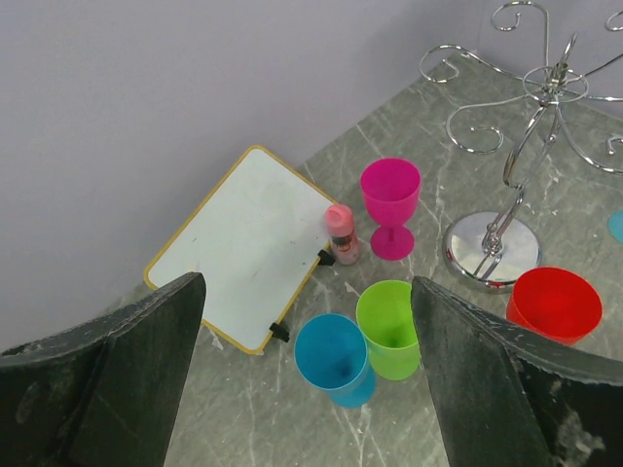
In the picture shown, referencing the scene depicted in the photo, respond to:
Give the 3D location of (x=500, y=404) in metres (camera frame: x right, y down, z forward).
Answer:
(0.040, 0.035, 0.079)

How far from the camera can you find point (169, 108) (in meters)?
0.56

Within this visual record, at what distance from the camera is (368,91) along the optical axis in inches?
31.83

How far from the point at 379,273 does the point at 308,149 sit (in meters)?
0.32

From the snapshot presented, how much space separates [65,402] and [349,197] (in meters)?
0.69

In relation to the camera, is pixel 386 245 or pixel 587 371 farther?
pixel 386 245

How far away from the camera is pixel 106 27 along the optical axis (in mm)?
452

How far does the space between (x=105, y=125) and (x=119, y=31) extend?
123 mm

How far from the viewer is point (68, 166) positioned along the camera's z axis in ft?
1.71

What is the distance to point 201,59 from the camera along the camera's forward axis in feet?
1.79

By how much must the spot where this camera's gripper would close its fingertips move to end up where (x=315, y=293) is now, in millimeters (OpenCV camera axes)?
(8, 78, 494)

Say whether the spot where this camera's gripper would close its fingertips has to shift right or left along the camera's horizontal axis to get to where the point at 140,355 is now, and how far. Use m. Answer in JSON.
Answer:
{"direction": "left", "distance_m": 0.044}

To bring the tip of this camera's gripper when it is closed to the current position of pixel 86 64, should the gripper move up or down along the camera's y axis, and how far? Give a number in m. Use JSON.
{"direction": "up", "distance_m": 0.229}

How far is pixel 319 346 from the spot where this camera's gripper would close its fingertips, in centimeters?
35.1

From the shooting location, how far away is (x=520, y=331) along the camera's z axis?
0.300ft

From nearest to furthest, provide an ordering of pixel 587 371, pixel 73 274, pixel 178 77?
1. pixel 587 371
2. pixel 178 77
3. pixel 73 274

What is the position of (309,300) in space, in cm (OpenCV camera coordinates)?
(-0.2, 10.7, 63.9)

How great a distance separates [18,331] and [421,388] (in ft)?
2.13

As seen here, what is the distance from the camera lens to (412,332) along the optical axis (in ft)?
1.62

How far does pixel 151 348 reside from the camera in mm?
102

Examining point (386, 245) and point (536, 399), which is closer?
point (536, 399)

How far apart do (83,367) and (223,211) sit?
0.56m

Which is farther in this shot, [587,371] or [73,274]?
[73,274]

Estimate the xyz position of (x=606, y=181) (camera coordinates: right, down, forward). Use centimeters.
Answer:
(50.9, -9.4, 64.7)

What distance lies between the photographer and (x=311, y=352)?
1.528ft

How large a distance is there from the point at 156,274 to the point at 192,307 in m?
0.46

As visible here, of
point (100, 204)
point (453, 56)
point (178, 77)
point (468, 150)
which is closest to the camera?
point (178, 77)
